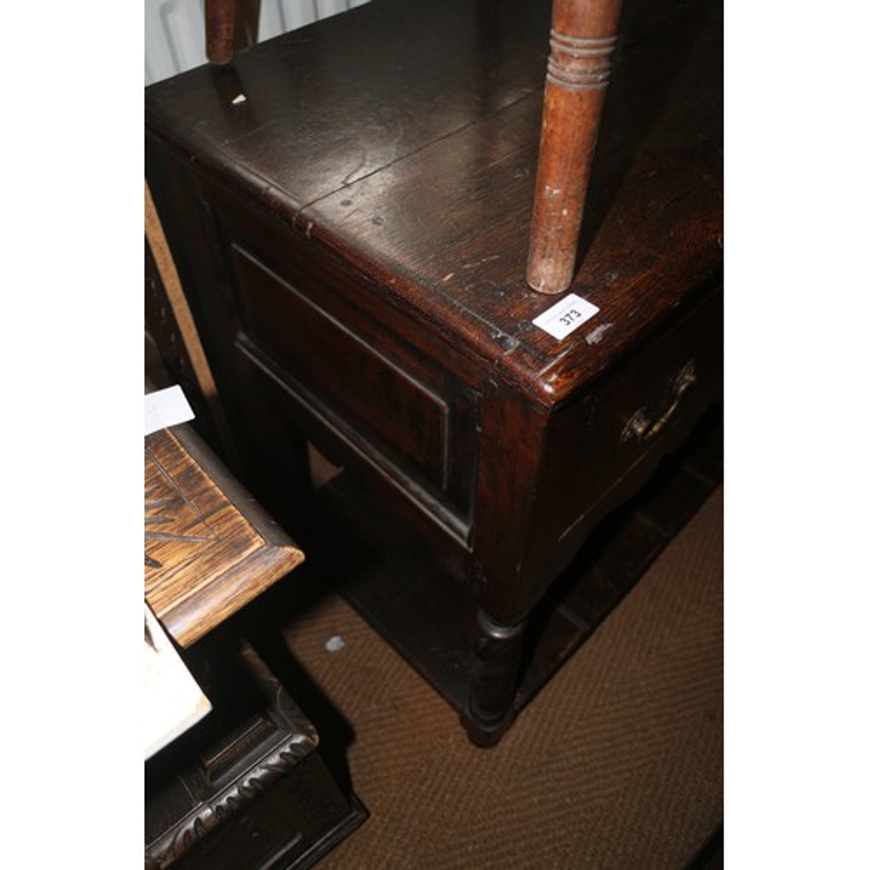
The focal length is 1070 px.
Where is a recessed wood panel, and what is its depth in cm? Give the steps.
Position in the image: (343, 369)
Endpoints: (232, 254), (446, 460)
Span in pixels = √((446 - 232)² + (460 - 254)²) = 297 px
Actual span ≈ 30.0 cm
Depth = focal length × actual span / span in pixels = 1070 × 30.0 / 297 = 108.1 cm
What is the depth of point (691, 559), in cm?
162.1
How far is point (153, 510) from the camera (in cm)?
86.2
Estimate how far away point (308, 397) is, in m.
1.19
